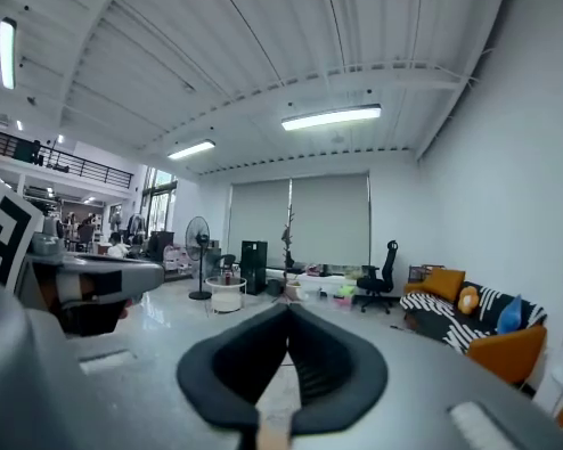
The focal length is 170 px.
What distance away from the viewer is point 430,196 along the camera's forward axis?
2778mm

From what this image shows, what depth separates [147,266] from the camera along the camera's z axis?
144 mm

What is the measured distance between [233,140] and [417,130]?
3.567 metres

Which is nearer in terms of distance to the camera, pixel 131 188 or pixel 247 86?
pixel 247 86

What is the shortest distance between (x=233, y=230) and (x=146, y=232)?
15.749ft

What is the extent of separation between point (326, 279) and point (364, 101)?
10.998 ft

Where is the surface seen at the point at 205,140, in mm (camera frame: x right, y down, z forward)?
(-1265, -1391, 2562)

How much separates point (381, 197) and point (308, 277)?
2375mm

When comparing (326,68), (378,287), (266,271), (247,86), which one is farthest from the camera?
(266,271)

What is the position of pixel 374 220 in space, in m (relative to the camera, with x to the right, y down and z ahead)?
(1.977, -0.093, 3.380)

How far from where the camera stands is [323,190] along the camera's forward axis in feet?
13.270

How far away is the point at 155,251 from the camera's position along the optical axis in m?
4.683

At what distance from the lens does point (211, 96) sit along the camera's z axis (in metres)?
2.006

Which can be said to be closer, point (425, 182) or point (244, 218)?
point (425, 182)

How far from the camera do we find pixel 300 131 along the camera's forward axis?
9.572 ft

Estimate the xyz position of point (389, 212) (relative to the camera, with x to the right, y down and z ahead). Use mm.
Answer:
(2269, -261, 3251)

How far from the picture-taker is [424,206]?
9.528ft

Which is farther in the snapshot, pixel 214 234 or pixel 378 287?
pixel 214 234

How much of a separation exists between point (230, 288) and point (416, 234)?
3.665m

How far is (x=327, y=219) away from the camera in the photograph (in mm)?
3957

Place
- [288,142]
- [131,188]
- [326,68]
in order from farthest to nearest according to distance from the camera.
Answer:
1. [131,188]
2. [288,142]
3. [326,68]

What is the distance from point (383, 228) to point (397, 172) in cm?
127.0

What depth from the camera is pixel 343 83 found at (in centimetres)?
154.9
